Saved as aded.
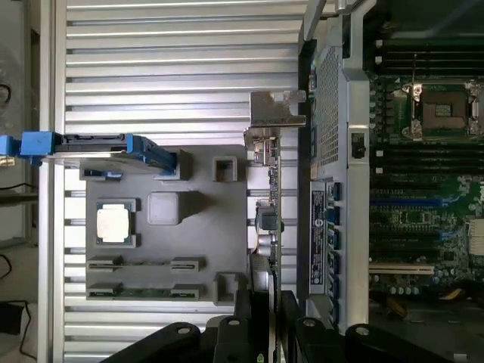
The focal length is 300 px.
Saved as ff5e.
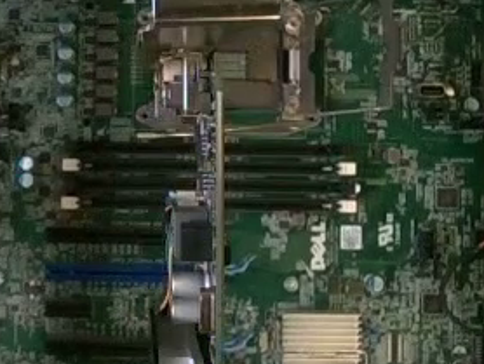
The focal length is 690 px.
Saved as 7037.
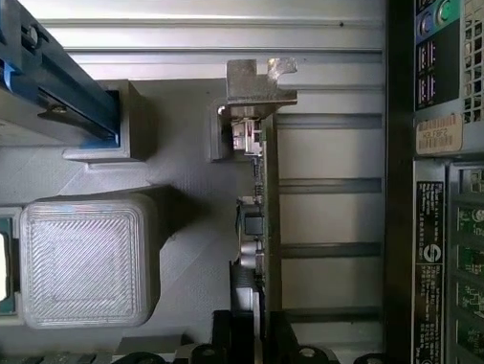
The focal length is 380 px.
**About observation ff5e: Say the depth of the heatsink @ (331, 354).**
I'd estimate 38.1 cm.

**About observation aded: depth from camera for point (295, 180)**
About 38.9 cm from the camera.

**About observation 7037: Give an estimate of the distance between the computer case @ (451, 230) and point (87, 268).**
That's roughly 19.9 cm.

